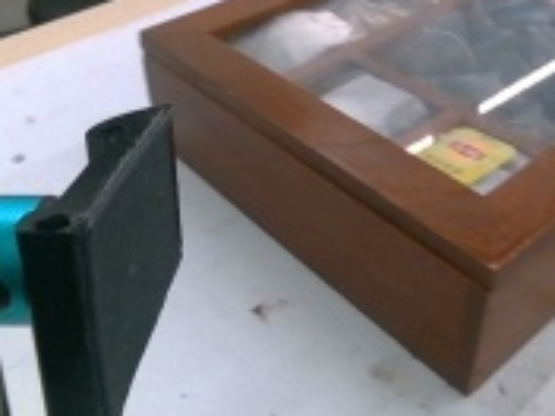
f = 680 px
Say which is more distant from the camera: the spot at pixel column 74, row 89 or the spot at pixel column 427, row 39.
a. the spot at pixel column 427, row 39
b. the spot at pixel column 74, row 89
b
What's the z-distance of the spot at pixel column 452, row 241 from the camera?
a. 197 millimetres
b. 112 millimetres
a
The spot at pixel column 534, row 92: less than 100 millimetres from camera?
a. No
b. Yes
a
Does the spot at pixel column 247, row 193 fall at a range of less than 460 millimetres from the camera?
a. Yes
b. No
a
distance from camera to the spot at pixel column 417, row 96?
a. 171 millimetres
b. 424 millimetres
c. 669 millimetres
d. 269 millimetres
d
i need the depth for the spot at pixel column 288, row 231
a. 499 millimetres
b. 147 millimetres
c. 271 millimetres
c
Calculate the distance from the spot at pixel column 247, row 193 to the spot at pixel column 417, row 96.
a. 56 millimetres
b. 80 millimetres
b
